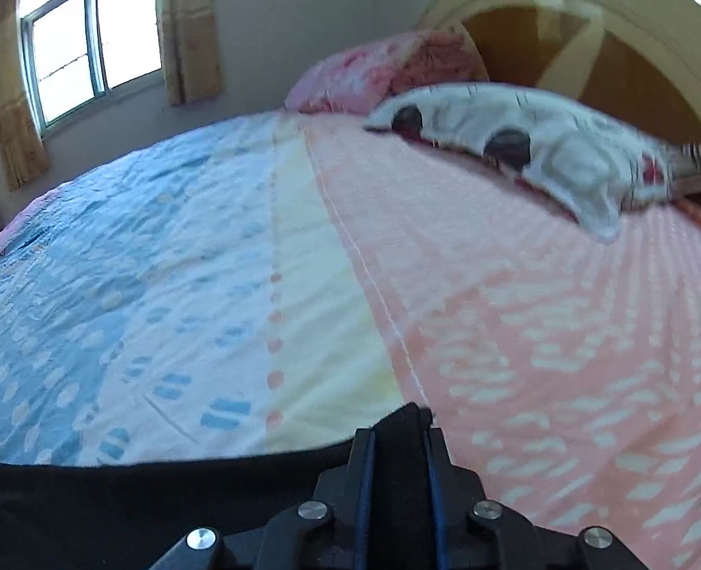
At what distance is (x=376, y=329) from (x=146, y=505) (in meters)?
0.17

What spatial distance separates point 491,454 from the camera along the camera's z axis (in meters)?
0.14

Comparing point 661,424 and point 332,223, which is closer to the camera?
point 661,424

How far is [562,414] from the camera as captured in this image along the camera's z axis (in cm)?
14.3

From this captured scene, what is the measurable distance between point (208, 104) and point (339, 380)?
90.06 inches

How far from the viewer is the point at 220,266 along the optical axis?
1.147ft

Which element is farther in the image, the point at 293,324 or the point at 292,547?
the point at 293,324

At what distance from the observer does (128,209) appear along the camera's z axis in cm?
57.9

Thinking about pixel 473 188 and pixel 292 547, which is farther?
pixel 473 188

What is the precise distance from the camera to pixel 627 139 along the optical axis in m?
0.37

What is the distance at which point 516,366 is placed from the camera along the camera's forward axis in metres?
0.18

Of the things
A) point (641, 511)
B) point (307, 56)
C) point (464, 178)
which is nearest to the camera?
point (641, 511)

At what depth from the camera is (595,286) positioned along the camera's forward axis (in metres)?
0.23

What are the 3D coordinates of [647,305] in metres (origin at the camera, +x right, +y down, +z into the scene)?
(0.217, 0.005, 0.204)

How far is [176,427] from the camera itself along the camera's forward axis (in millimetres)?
174

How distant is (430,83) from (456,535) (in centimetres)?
113.1

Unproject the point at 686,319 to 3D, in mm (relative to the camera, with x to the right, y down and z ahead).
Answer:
(246, 13, 183)

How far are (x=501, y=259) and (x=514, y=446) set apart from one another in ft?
0.58

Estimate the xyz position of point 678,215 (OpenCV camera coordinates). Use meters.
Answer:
(0.449, -0.125, 0.352)

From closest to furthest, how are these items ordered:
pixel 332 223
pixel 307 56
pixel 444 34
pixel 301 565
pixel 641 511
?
pixel 301 565
pixel 641 511
pixel 332 223
pixel 444 34
pixel 307 56

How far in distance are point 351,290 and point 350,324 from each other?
0.131 feet

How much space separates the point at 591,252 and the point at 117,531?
39.8 centimetres

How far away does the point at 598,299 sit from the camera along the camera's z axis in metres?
0.22
